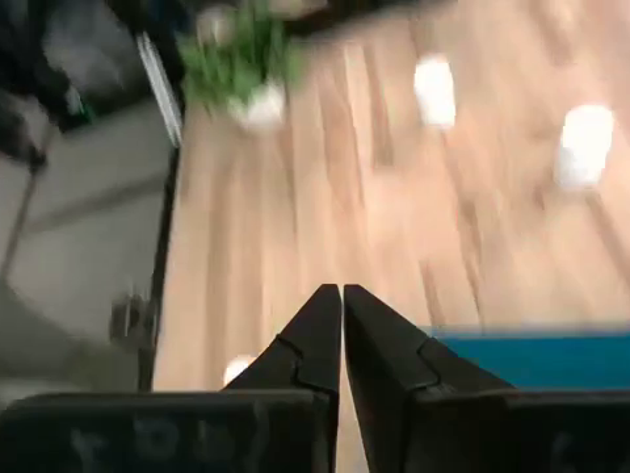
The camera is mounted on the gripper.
[request] What distance is the surface at (516, 72) from the camera at?
(a) 49.8cm
(b) 73.2cm
[reply] a
[request] What depth would a depth sensor at the camera report for the surface at (221, 113)?
(a) 95.5cm
(b) 45.8cm
(c) 66.2cm
[reply] c
[request] So how far away from us is the surface at (271, 229) in this picture?
(a) 52.3cm
(b) 25.0cm
[reply] a
[request] In terms of distance from the camera, does the surface at (332, 24) exceed the surface at (579, 298)?
(a) No
(b) Yes
[reply] b
[request] Now determine: the surface at (416, 300) or the surface at (226, 327), which is farther from the camera?
(a) the surface at (416, 300)
(b) the surface at (226, 327)
[reply] b
